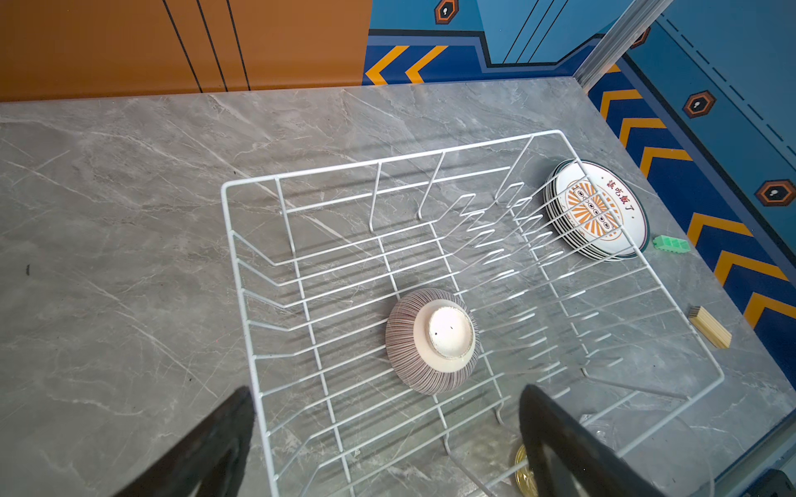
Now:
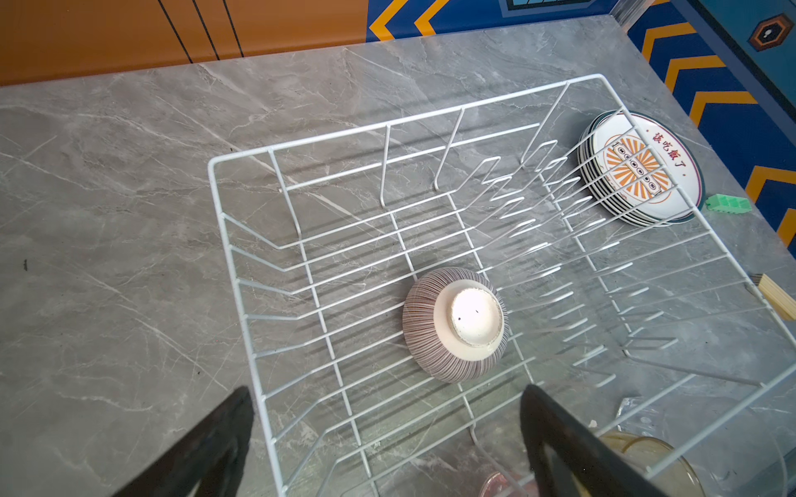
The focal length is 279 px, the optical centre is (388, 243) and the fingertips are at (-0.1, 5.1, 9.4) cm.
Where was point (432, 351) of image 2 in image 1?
[411, 363]
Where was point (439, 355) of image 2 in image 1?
[417, 367]
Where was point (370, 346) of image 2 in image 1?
[354, 358]
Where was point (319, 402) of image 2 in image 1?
[304, 410]
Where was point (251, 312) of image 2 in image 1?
[251, 319]
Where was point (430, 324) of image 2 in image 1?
[410, 338]
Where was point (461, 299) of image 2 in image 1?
[438, 316]
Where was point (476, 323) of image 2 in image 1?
[450, 337]
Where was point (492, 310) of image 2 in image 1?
[464, 327]
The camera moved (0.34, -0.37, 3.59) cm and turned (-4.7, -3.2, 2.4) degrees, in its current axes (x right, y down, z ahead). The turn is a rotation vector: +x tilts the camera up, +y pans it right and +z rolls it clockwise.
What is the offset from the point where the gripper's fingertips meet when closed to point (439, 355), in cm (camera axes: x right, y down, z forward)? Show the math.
Same point in image 1: (417, 367)
Lens distortion: small, but non-square pixels can throw off triangulation
Depth by eye ≈ 25.1 cm
Right of the camera ≈ 4.6 cm
Down from the camera ≈ 9.4 cm
From the fingertips = (right, down, depth) - fingertips = (4.6, 9.4, 25.1) - (-0.1, 5.1, 9.4) = (4.7, 4.3, 15.7) cm
If I closed now, would that point be between the fingertips? no
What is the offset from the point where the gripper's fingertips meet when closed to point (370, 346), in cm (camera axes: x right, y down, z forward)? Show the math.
Same point in image 1: (354, 358)
Lens distortion: small, but non-square pixels can throw off triangulation
Depth by eye ≈ 30.3 cm
Right of the camera ≈ -2.0 cm
Down from the camera ≈ 10.4 cm
From the fingertips = (right, down, depth) - fingertips = (-2.0, 10.4, 30.3) - (-0.1, 5.1, 9.4) = (-1.9, 5.3, 20.9) cm
If I closed now, would that point be between the fingertips? no
